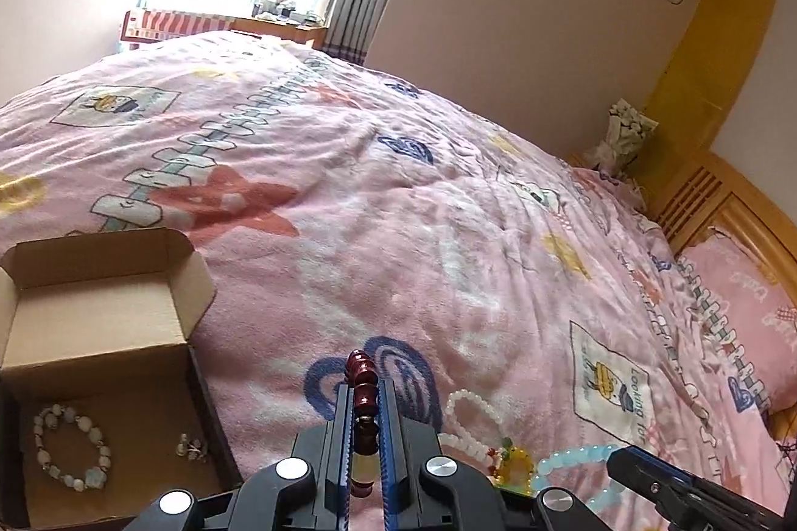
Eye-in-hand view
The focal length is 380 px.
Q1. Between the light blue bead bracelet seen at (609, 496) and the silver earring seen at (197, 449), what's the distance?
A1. 39.1 centimeters

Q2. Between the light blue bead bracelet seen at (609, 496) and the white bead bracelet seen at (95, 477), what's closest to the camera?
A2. the white bead bracelet

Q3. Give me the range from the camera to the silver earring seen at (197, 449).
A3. 21.6 centimeters

